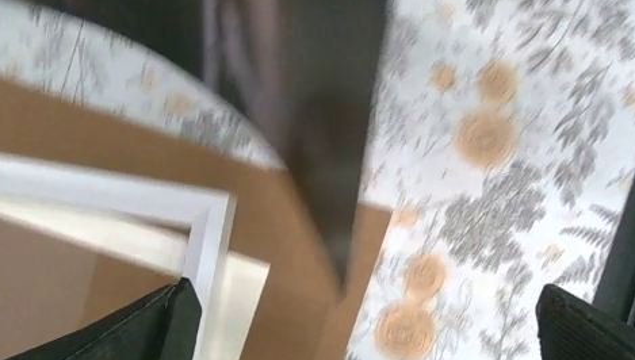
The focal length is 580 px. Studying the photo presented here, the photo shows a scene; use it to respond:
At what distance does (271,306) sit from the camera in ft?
1.295

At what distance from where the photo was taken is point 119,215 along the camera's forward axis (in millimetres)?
412

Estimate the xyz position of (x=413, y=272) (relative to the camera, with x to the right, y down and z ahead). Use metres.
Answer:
(0.067, 0.064, 0.393)

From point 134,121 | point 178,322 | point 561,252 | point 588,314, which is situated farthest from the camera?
point 134,121

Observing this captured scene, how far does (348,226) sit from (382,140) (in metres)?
0.066

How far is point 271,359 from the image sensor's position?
1.274 feet

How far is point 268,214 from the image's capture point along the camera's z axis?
406mm

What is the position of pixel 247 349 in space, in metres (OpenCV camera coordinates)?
(-0.047, 0.114, 0.390)

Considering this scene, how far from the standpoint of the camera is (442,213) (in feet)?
1.310

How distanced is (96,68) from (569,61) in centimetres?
34.0

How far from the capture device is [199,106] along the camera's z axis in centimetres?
42.4

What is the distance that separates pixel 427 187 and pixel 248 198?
0.408 feet

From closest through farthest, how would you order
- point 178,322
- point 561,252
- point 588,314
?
point 588,314, point 178,322, point 561,252

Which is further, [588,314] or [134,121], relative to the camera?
[134,121]

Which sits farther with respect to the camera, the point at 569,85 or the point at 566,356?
the point at 569,85

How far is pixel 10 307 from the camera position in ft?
1.331

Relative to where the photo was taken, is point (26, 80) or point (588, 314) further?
point (26, 80)

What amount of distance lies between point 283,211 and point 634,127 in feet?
0.845

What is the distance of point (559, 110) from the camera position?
0.407 meters

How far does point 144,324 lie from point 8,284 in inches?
13.49

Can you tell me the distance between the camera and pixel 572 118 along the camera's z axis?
0.405 m

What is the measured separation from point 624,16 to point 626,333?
39.0 centimetres

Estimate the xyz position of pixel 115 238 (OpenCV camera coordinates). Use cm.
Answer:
(-13.7, 4.1, 40.9)
